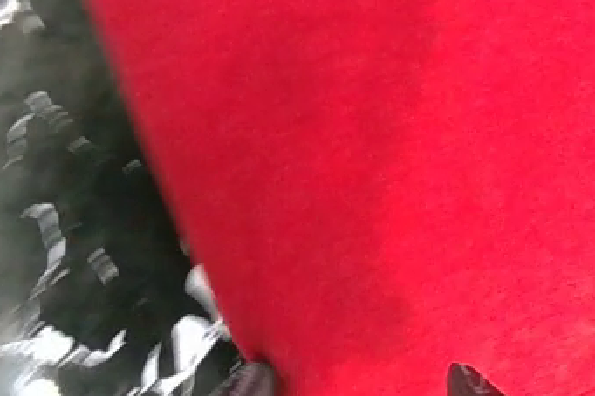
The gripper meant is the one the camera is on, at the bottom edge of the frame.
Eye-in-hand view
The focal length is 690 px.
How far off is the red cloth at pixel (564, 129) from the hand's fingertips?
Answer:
7.3 centimeters
